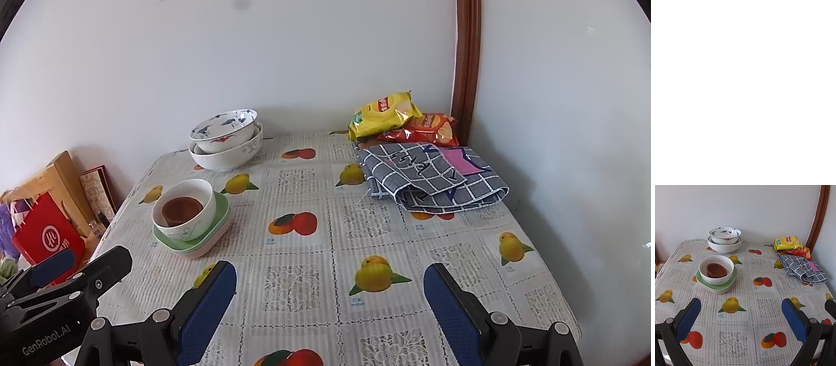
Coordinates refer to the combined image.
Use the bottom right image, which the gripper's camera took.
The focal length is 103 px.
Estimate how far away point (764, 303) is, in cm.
34.1
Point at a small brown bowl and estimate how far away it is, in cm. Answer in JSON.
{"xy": [716, 269], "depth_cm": 35.2}
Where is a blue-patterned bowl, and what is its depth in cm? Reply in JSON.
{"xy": [724, 235], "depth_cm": 60.8}
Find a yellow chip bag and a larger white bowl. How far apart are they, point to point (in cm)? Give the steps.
Yellow chip bag: at (788, 241), depth ≈ 58.8 cm
Larger white bowl: at (724, 248), depth ≈ 49.3 cm
Offset across the image ≈ 38.7 cm
Depth offset = 58.8 - 49.3 = 9.5 cm
Straight-line distance = √(offset across the image² + depth offset²) = √(38.7² + 9.5²) = 39.8 cm
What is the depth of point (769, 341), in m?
0.24
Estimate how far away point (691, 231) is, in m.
0.60
